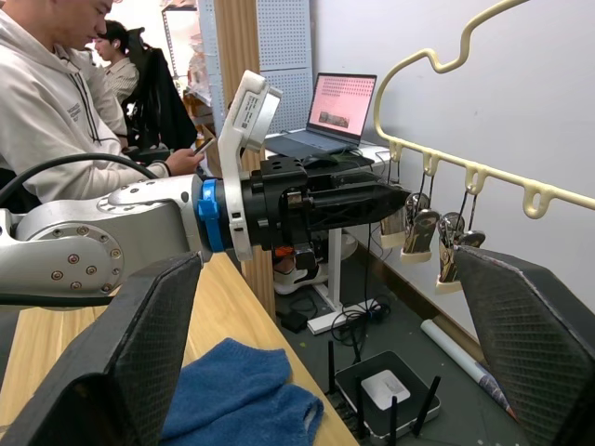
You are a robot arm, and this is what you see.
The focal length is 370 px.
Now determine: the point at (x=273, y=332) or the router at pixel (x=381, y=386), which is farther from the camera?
The router at pixel (x=381, y=386)

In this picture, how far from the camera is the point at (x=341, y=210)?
24.7 centimetres

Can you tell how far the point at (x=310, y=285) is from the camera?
151.0 centimetres

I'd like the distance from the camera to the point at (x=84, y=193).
75.7 centimetres

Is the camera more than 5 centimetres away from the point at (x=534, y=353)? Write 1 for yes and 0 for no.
1

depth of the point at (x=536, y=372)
7.1 centimetres

